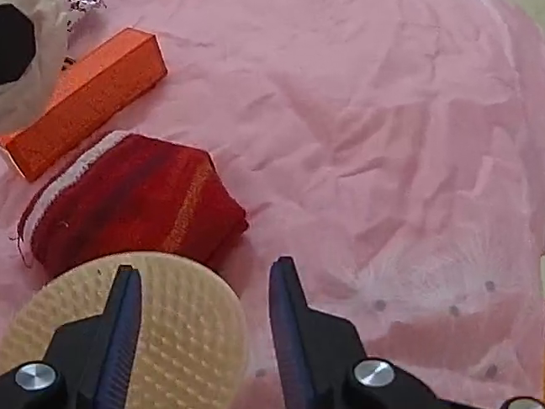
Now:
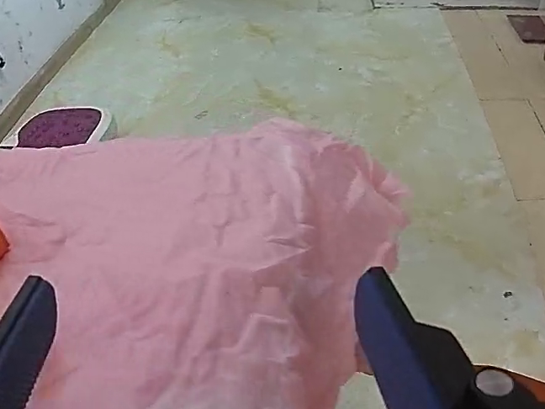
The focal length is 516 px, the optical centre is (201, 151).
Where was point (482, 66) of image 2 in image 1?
out of view
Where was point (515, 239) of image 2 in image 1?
out of view
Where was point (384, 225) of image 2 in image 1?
out of view
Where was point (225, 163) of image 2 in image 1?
out of view
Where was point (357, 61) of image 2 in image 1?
out of view
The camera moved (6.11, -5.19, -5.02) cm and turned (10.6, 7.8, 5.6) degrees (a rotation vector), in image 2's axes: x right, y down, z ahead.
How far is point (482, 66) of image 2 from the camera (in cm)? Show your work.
Same point in image 1: out of view, so can't triangulate
Depth by eye ≈ 173.1 cm
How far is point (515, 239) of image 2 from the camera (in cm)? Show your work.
Same point in image 1: out of view, so can't triangulate
Depth by eye ≈ 110.9 cm
